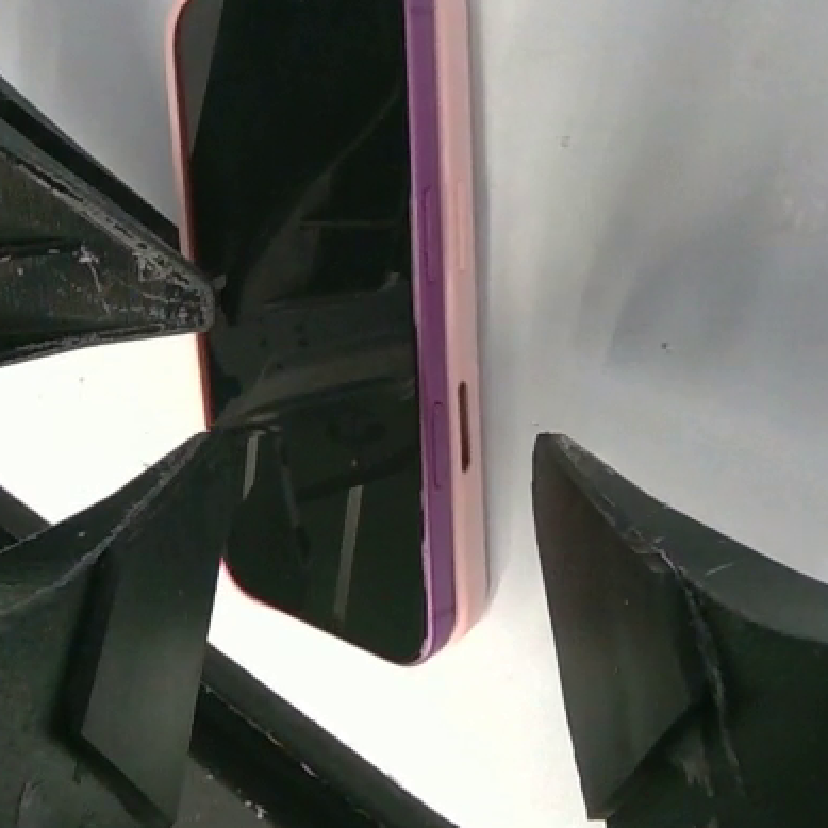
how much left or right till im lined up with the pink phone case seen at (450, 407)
0.014 m to the right
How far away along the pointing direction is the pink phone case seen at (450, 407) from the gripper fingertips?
0.016 m
